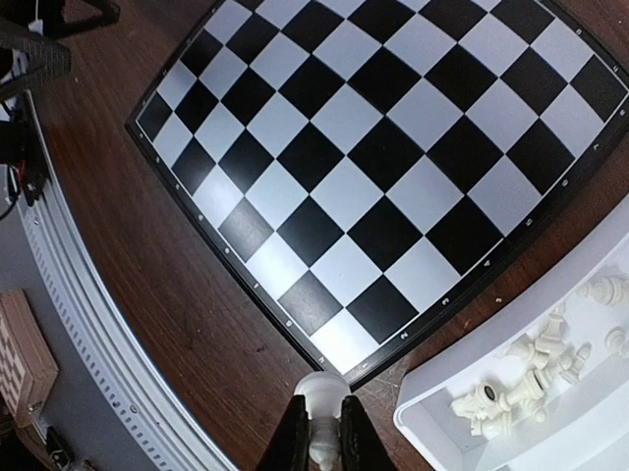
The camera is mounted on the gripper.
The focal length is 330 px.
Tell me which of the spot at (527, 202) and the spot at (215, 73) sits nearer to the lens. The closer one is the spot at (527, 202).
Let me check the distance from the spot at (491, 58) to the spot at (527, 202). Straight line: 8.5 centimetres.
distance from camera to the spot at (84, 205)? 29.8 centimetres, roughly.
